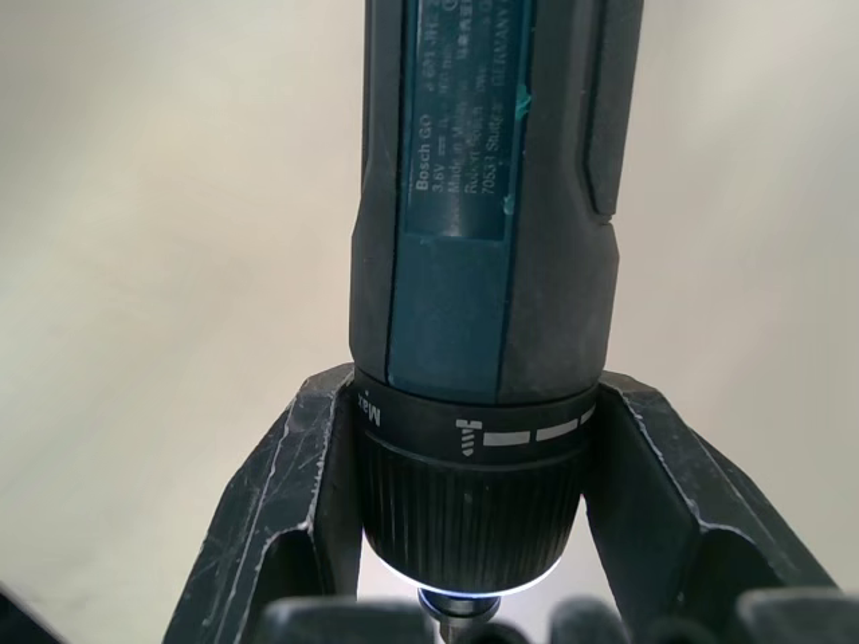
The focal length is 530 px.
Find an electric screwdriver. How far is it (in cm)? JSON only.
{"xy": [497, 99], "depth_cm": 6.0}
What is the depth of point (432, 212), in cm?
6.4
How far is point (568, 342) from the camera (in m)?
0.068
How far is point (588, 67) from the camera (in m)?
0.061
